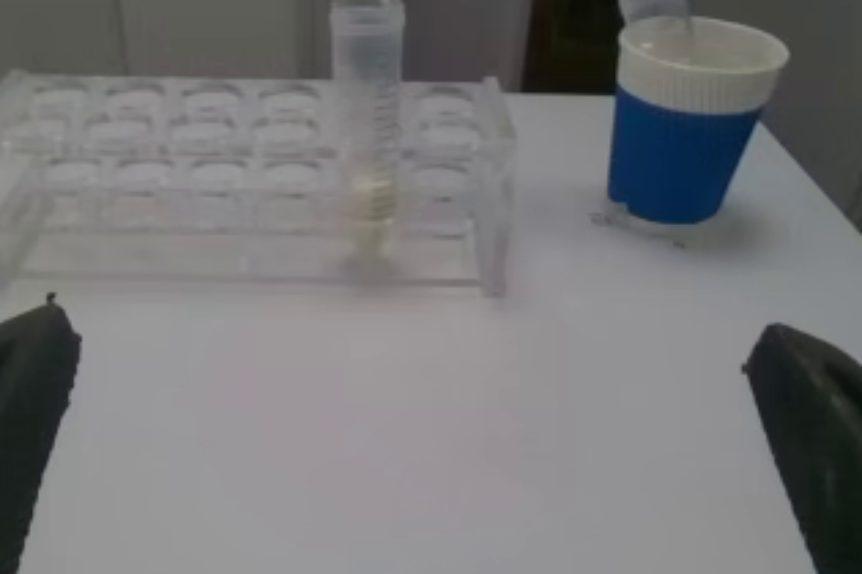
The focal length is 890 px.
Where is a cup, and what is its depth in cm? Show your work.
Pixel: (701, 64)
Endpoints: (689, 222), (705, 20)
Apparent span = √((705 - 689)² + (222 - 20)²) = 203 px
Actual span ≈ 9.8 cm
Distance from the camera = focal length · actual span / apparent span = 890 · 9.8 / 203 = 43.0 cm
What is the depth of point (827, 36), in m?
1.44
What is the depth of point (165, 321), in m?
0.40
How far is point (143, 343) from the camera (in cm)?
38.4
